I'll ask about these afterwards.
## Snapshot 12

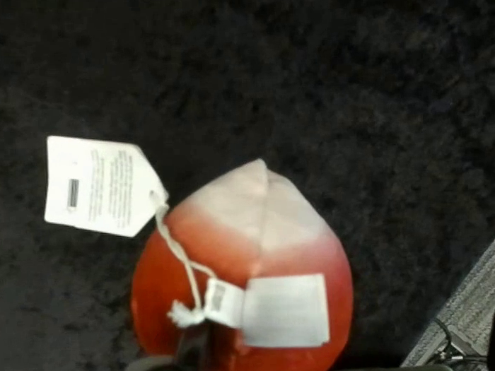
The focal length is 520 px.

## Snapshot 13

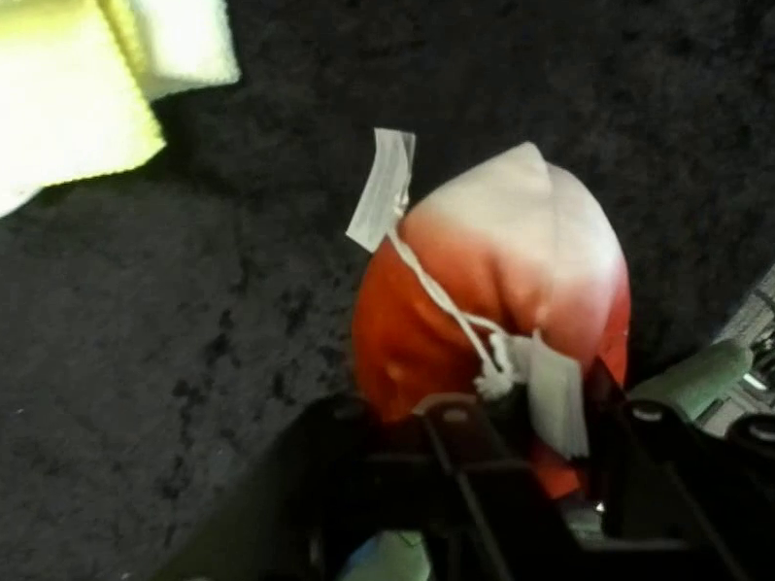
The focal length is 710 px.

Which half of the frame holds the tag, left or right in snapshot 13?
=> right
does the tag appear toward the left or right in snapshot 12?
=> left
